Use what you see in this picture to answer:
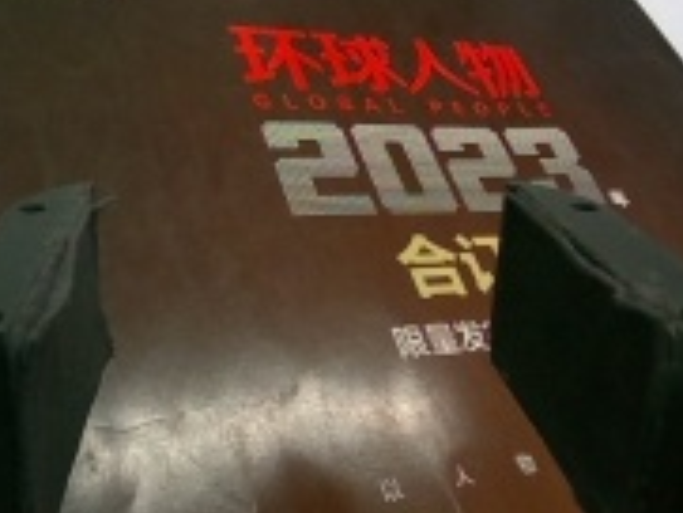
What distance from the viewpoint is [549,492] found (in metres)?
0.140

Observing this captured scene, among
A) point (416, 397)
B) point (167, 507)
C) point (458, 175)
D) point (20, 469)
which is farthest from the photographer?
point (458, 175)

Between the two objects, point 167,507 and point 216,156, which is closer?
point 167,507

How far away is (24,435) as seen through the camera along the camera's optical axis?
2.64 inches

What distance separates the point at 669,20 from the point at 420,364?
17.7cm

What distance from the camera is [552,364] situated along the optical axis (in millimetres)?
92

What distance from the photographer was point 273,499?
0.119 metres

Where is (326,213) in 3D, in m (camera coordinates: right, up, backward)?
(-0.003, 0.008, -0.153)

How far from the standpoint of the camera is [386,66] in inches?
7.36

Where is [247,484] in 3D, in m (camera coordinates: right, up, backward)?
(-0.014, -0.032, -0.118)

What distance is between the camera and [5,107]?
13.4 centimetres

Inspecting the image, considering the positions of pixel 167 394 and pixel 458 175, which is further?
pixel 458 175

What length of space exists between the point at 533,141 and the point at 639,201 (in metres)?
0.028

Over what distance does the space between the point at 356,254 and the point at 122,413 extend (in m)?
0.054

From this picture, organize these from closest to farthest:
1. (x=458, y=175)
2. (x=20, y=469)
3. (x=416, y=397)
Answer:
(x=20, y=469) → (x=416, y=397) → (x=458, y=175)

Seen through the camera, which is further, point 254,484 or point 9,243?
point 254,484

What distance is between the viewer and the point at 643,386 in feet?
0.249

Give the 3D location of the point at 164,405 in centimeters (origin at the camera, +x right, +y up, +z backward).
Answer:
(-2.6, -2.2, -11.9)

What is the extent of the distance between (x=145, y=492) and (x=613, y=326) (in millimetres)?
65

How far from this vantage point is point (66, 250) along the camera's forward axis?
3.15 inches

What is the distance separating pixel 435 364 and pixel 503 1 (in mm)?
124

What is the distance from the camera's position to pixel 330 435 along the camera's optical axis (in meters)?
0.128

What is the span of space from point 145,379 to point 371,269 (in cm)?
4.8
